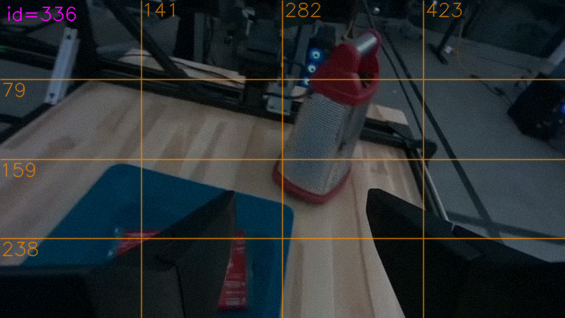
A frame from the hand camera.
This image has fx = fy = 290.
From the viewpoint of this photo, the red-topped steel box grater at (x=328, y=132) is 40.5 cm away.
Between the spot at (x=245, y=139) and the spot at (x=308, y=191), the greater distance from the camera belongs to the spot at (x=245, y=139).
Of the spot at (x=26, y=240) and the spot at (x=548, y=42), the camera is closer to the spot at (x=26, y=240).
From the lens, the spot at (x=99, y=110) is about 55.5 cm away.
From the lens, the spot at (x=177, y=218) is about 41.4 cm away.
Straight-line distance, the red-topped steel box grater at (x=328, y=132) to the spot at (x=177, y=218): 25.0 cm.
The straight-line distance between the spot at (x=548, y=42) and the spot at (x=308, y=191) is 546.5 cm.
